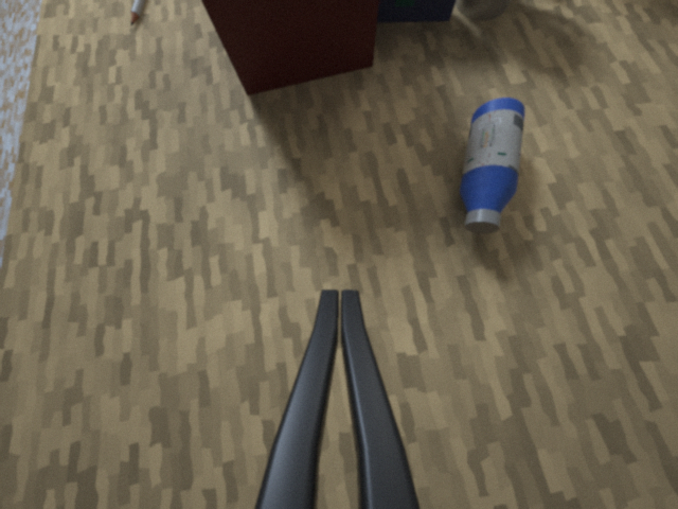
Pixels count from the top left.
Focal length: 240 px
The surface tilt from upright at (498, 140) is 75 deg.
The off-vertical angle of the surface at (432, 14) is 0 deg.
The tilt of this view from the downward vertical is 14 deg.
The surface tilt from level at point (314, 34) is 90 deg.
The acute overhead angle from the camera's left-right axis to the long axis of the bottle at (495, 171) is 75 deg.
